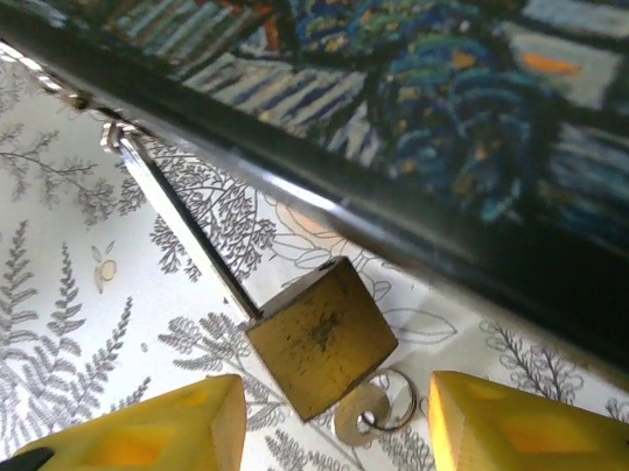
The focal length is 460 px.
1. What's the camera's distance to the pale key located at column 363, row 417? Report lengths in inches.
From the lens, the pale key located at column 363, row 417 is about 4.5 inches away.
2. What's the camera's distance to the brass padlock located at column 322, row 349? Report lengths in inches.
From the lens, the brass padlock located at column 322, row 349 is about 3.8 inches away.
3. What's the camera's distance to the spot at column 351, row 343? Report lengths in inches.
From the lens, the spot at column 351, row 343 is about 3.8 inches away.
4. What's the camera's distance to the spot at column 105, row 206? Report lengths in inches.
From the lens, the spot at column 105, row 206 is about 6.9 inches away.
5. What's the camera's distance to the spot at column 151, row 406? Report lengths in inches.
From the lens, the spot at column 151, row 406 is about 3.1 inches away.
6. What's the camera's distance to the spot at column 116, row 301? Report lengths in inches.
From the lens, the spot at column 116, row 301 is about 6.3 inches away.
